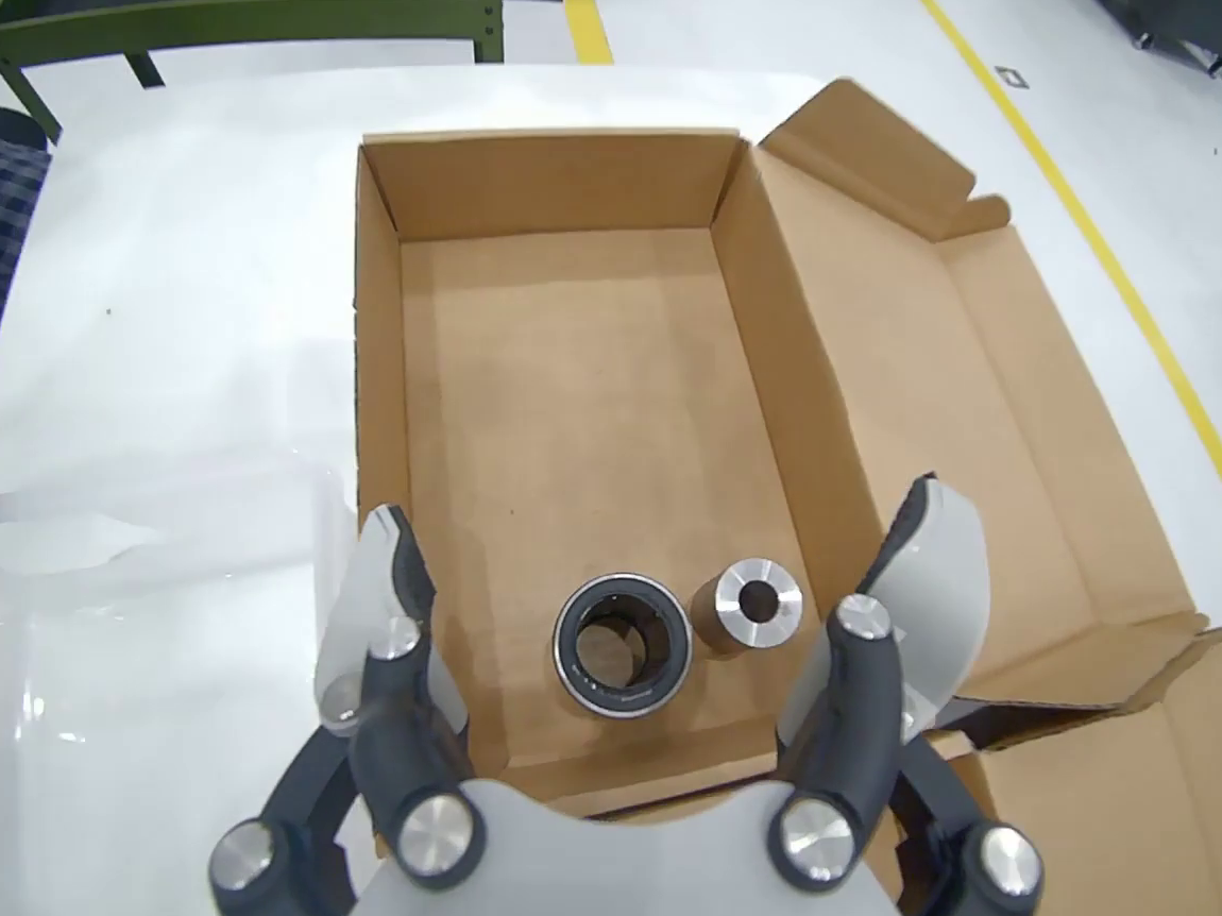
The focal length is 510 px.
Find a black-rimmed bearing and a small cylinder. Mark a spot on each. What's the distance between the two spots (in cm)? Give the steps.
Black-rimmed bearing: pixel (631, 611), depth: about 21.1 cm
Small cylinder: pixel (754, 603), depth: about 22.7 cm
Offset in the image plane: about 5.5 cm
Depth offset = 22.7 - 21.1 = 1.6 cm
Total distance = sqrt(offset in the image plane^2 + depth offset^2) = sqrt(5.5^2 + 1.6^2) = 5.7 cm
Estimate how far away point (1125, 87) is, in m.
1.990
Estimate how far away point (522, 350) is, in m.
0.299
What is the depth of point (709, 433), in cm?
29.8
